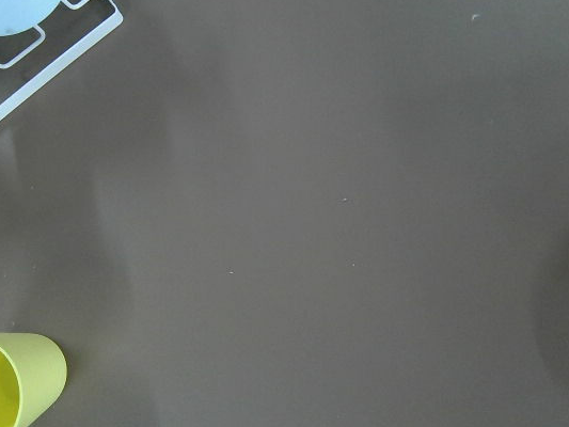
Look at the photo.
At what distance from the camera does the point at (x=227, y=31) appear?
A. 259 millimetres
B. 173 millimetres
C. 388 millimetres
C.
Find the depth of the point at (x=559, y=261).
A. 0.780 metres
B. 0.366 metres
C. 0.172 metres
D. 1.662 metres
B.
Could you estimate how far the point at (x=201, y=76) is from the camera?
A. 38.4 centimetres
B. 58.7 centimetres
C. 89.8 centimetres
A.
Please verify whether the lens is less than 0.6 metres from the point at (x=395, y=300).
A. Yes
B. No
A.
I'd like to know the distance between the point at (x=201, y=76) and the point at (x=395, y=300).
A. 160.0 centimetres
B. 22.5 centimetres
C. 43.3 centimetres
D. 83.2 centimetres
B.
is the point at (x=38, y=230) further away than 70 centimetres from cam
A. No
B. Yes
A.
